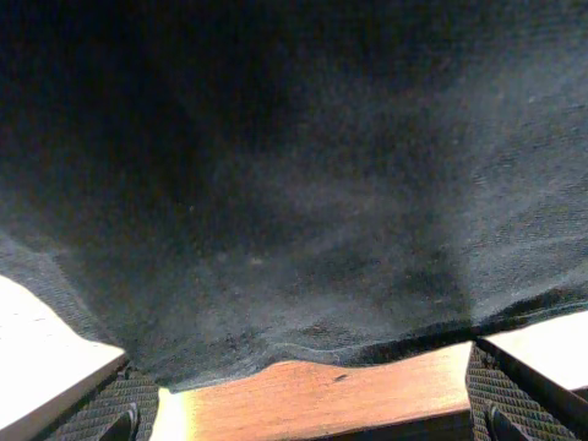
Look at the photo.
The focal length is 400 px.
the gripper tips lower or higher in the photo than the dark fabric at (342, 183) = lower
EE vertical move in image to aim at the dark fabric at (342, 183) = up
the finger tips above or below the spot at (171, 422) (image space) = above
